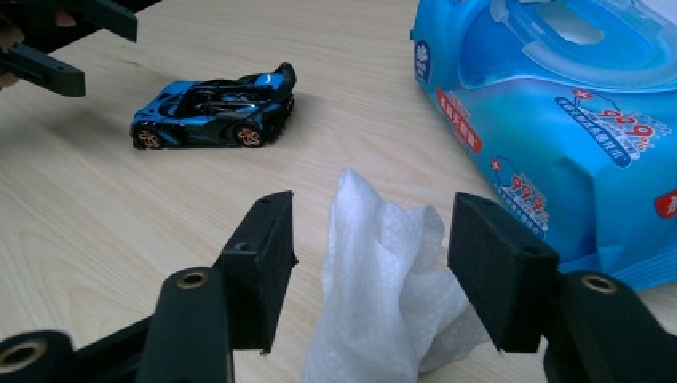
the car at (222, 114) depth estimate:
25.8 centimetres
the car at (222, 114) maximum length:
13.2 centimetres
